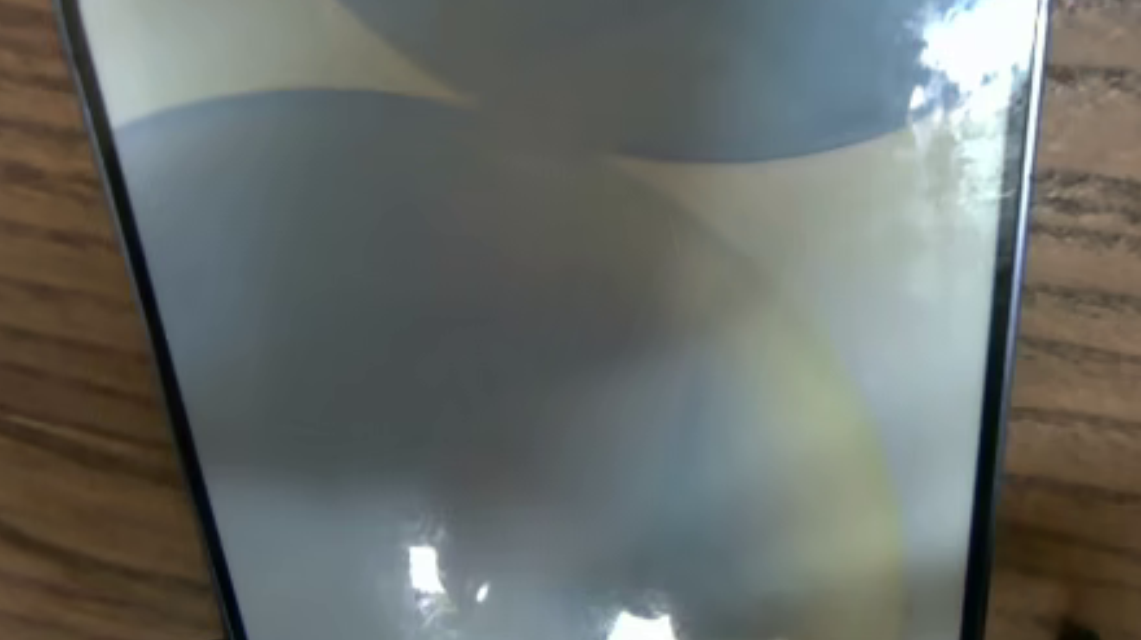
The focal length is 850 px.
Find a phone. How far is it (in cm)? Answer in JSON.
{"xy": [569, 185], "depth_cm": 7.4}
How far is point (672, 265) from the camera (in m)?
0.08
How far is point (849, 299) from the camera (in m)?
0.08
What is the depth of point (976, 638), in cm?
9.2
